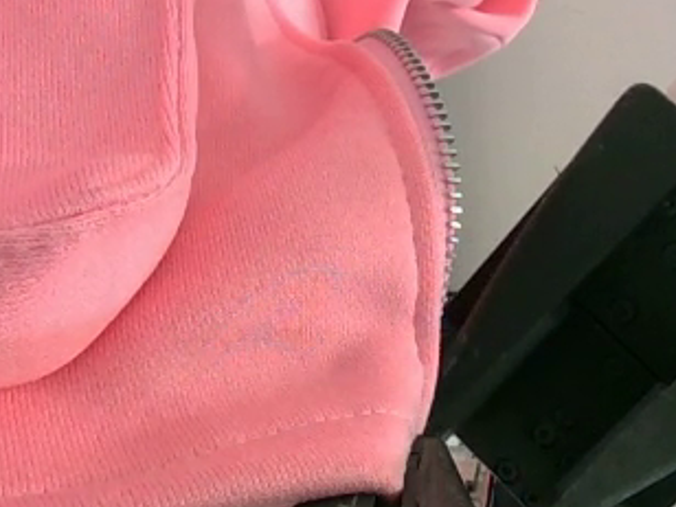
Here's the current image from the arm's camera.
How much larger is the depth of point [604, 75] than that of point [143, 453], in inches? Digits only.
24
Find the distance between point [508, 310] and the camera. Report lengths in inches. Digits only.
7
Please report the distance between the lens and point [93, 62]. Report lengths in inches. Digits only.
7
